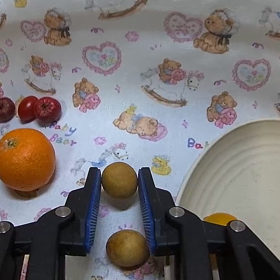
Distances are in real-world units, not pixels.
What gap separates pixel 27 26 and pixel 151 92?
0.441ft

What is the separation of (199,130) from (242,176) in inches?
2.33

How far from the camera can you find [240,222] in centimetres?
7.4

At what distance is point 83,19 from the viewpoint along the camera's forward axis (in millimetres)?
136

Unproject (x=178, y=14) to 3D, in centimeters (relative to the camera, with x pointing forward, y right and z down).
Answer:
(12.3, 3.0, -8.9)

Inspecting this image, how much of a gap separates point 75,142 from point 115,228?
8.7 cm

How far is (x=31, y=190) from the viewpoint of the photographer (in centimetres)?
13.4

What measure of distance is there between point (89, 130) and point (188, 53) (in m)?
0.112

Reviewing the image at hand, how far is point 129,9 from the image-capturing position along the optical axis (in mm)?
125

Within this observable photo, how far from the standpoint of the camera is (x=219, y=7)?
0.113 meters

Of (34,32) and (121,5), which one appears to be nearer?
(121,5)

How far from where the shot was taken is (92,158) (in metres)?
0.164

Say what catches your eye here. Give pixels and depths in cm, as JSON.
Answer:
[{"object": "white plate", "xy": [266, 172], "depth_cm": 14.2}, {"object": "small brown fruit", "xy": [119, 179], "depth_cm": 12.2}]

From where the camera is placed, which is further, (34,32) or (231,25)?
(34,32)

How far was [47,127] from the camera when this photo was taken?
188 mm

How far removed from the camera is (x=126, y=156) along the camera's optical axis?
6.51 inches

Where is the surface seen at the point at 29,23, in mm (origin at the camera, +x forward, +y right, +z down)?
(139, -98, -104)

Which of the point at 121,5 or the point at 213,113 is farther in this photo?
the point at 213,113
